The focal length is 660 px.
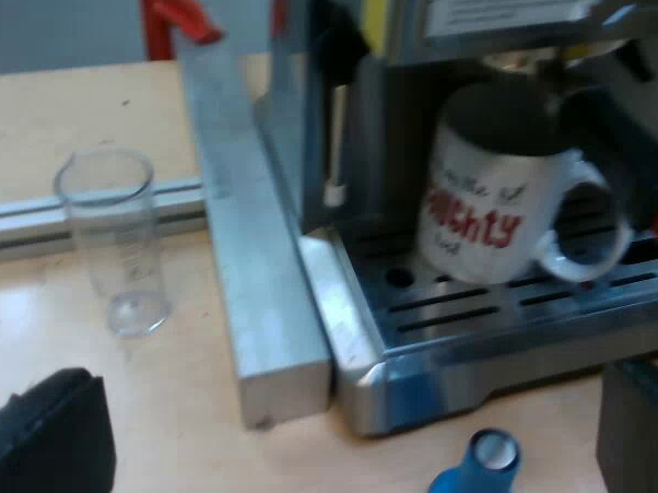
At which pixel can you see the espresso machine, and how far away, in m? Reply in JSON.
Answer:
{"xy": [383, 150], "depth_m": 0.410}

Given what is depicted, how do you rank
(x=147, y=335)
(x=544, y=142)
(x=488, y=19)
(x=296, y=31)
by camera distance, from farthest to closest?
1. (x=147, y=335)
2. (x=296, y=31)
3. (x=544, y=142)
4. (x=488, y=19)

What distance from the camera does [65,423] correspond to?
10.5 centimetres

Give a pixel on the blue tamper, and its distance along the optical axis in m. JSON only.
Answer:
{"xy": [477, 481], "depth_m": 0.313}

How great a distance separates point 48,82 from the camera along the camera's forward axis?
2.233ft

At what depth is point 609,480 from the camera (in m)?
0.11

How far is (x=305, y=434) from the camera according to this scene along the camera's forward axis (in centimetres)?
39.2

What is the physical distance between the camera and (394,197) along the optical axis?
0.44 meters

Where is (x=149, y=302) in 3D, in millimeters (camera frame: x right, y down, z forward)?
(-117, 36, 434)

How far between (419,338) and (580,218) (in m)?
0.16

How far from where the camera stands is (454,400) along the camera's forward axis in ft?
1.26

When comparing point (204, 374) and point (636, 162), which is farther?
point (204, 374)

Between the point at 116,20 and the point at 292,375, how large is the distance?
59.4 cm

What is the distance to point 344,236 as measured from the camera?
1.418ft

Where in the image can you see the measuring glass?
(107,243)

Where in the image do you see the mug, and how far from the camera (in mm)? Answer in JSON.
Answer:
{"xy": [493, 204], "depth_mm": 360}

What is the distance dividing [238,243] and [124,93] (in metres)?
0.31

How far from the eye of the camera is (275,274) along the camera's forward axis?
1.365 ft

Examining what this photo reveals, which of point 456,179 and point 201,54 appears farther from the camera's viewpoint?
point 201,54

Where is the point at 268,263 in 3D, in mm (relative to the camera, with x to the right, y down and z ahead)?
(-39, 11, 423)

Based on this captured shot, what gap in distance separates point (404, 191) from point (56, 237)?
26.0 cm
